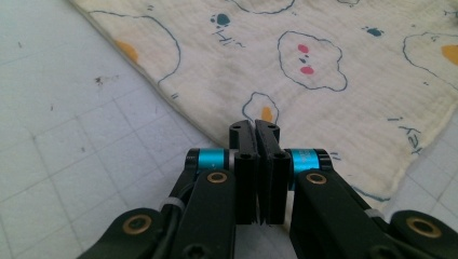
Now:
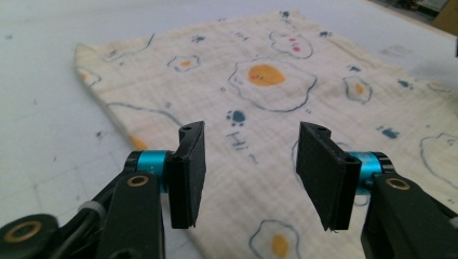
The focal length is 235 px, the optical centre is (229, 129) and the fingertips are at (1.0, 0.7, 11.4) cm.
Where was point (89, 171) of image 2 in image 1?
[91, 120]
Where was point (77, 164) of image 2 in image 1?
[77, 113]
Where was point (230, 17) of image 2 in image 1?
out of view
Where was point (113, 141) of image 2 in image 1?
[116, 87]
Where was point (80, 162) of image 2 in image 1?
[80, 111]
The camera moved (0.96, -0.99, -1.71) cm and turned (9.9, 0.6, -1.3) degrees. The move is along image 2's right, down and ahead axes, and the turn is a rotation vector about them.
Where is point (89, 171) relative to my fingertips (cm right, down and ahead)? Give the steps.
In image 1: (91, 120)
Lens distortion: small
Corrected for the turn = (91, 120) rotated by (-9.9, -0.6, 1.3) degrees = (86, 158)
Shift in y = 158 − 171 = -13 px
Pixels from centre = 158 − 129 = 29 px
Depth = (focal length × move down − pixels from centre × move ahead) / shift = (235 × (-0.99) − 29 × (-1.71)) / (-13) = (-232.65 − (-49.59)) / (-13) = -183.06 / (-13) = 14.1 cm
Right of the camera = (x − centre x) × depth / focal length = (89 − 229) × 14.1 / 235 = -8.4 cm
Down from the camera = (y − centre y) × depth / focal length = (171 − 129) × 14.1 / 235 = 2.5 cm
From the fingertips = (right, down, depth) − fingertips = (-8.4, 2.5, 14.1) − (1.0, 0.7, 11.4) = (-9.4, 1.8, 2.7) cm
If I closed now, would that point be between the fingertips? no
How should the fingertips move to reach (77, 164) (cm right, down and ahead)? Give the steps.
In image 1: (77, 113)
Lens distortion: small
Corrected for the turn = (77, 113) rotated by (-9.9, -0.6, 1.3) degrees = (73, 150)
Shift in y = 150 − 164 = -14 px
Pixels from centre = 150 − 129 = 21 px
Depth = (focal length × move down − pixels from centre × move ahead) / shift = (235 × (-0.99) − 21 × (-1.71)) / (-14) = (-232.65 − (-35.91)) / (-14) = -196.74 / (-14) = 14.1 cm
Right of the camera = (x − centre x) × depth / focal length = (77 − 229) × 14.1 / 235 = -9.1 cm
Down from the camera = (y − centre y) × depth / focal length = (164 − 129) × 14.1 / 235 = 2.1 cm
From the fingertips = (right, down, depth) − fingertips = (-9.1, 2.1, 14.1) − (1.0, 0.7, 11.4) = (-10.1, 1.4, 2.7) cm
If I closed now, would that point be between the fingertips? no
